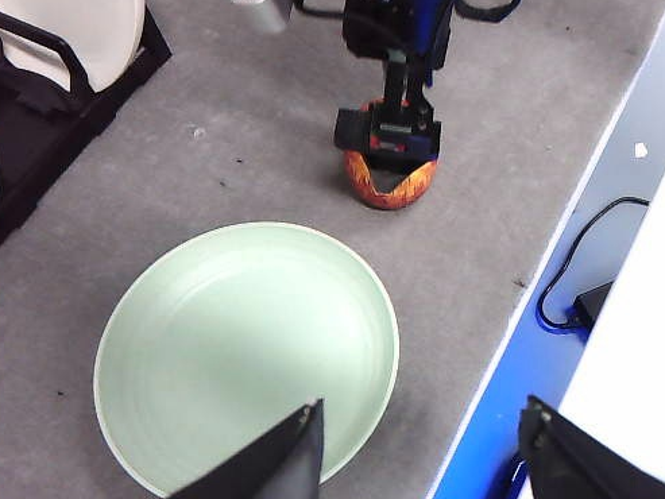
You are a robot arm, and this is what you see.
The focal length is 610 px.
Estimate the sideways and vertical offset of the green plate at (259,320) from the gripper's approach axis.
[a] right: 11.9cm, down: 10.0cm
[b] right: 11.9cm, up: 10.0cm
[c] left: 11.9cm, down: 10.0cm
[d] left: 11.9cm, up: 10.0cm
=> c
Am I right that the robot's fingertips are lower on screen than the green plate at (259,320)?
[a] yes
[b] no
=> a
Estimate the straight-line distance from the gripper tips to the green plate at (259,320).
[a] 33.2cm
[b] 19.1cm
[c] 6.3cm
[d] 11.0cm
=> a
